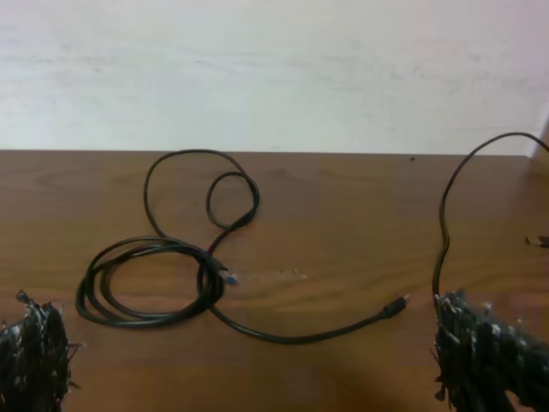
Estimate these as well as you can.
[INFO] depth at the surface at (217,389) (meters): 0.255
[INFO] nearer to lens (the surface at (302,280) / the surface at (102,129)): surface at (302,280)
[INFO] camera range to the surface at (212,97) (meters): 0.556
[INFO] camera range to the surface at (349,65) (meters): 0.565
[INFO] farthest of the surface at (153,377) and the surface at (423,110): surface at (423,110)
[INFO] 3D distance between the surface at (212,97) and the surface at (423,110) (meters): 0.341
